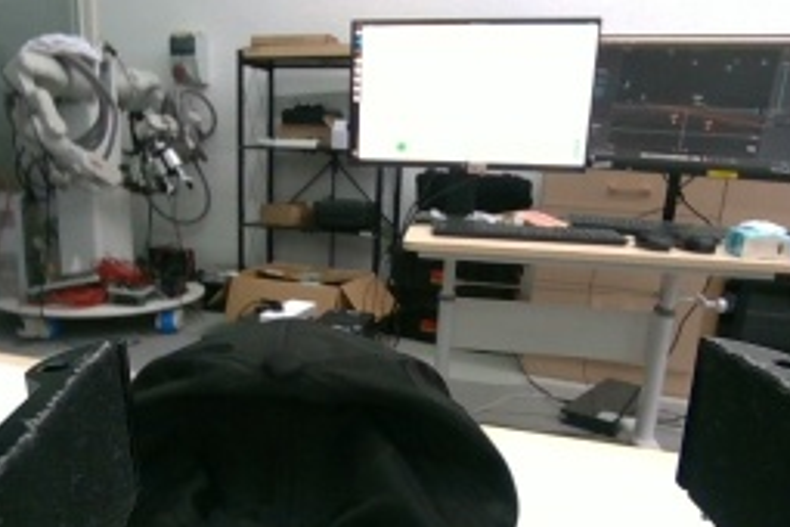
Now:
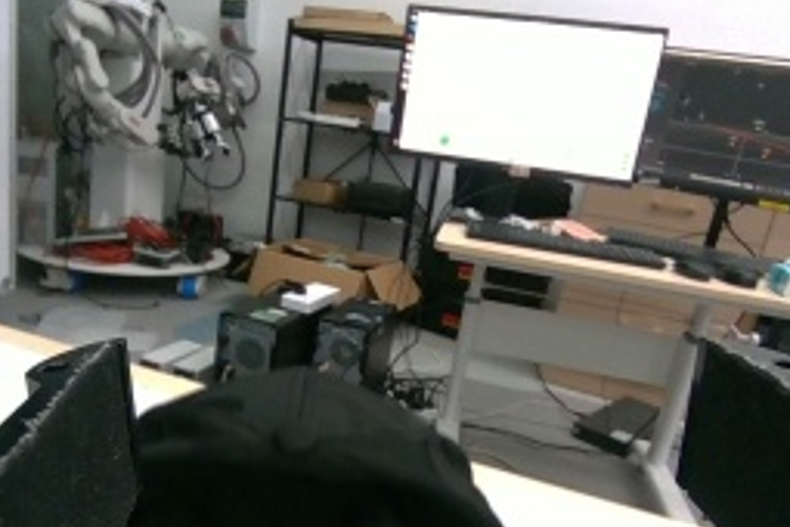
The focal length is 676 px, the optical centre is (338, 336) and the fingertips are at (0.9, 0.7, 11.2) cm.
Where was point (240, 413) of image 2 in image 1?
[230, 353]
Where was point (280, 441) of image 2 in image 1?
[270, 369]
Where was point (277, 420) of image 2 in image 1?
[264, 354]
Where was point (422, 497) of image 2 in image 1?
[404, 406]
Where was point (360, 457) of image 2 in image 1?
[342, 374]
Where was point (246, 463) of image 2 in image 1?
[241, 392]
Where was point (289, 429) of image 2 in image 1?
[277, 358]
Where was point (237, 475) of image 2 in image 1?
[233, 407]
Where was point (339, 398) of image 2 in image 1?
[319, 335]
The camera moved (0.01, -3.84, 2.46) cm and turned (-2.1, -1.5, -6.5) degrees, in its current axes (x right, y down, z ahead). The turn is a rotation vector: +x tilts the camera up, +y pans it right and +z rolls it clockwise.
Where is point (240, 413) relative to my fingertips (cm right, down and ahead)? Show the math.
Same point in image 1: (230, 353)
Lens distortion: small
With the camera's turn undone = (230, 353) rotated by (2.1, 1.5, 6.5) degrees = (248, 317)
Parallax in y = 317 - 413 = -96 px
Pixels from centre = 317 - 336 = -19 px
Depth = (focal length · move down - pixels from centre · move ahead) / parallax = (676 · (-3.84) - (-19) · 2.46) / (-96) = (-2595.84 - (-46.74)) / (-96) = -2549.1 / (-96) = 26.6 cm
Right of the camera = (x - centre x) · depth / focal length = (240 - 338) · 26.6 / 676 = -3.9 cm
Down from the camera = (y - centre y) · depth / focal length = (413 - 336) · 26.6 / 676 = 3.0 cm
From the fingertips = (right, down, depth) - fingertips = (-3.9, 3.0, 26.6) - (0.9, 0.7, 11.2) = (-4.8, 2.3, 15.4) cm
Between the fingers? no
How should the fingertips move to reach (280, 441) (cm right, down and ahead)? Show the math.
Same point in image 1: (270, 369)
Lens distortion: small
With the camera's turn undone = (270, 369) rotated by (2.1, 1.5, 6.5) degrees = (286, 337)
Parallax in y = 337 - 441 = -104 px
Pixels from centre = 337 - 336 = 1 px
Depth = (focal length · move down - pixels from centre · move ahead) / parallax = (676 · (-3.84) - 1 · 2.46) / (-104) = (-2595.84 - 2.46) / (-104) = -2598.3 / (-104) = 25.0 cm
Right of the camera = (x - centre x) · depth / focal length = (280 - 338) · 25.0 / 676 = -2.1 cm
Down from the camera = (y - centre y) · depth / focal length = (441 - 336) · 25.0 / 676 = 3.9 cm
From the fingertips = (right, down, depth) - fingertips = (-2.1, 3.9, 25.0) - (0.9, 0.7, 11.2) = (-3.0, 3.2, 13.8) cm
Between the fingers? no
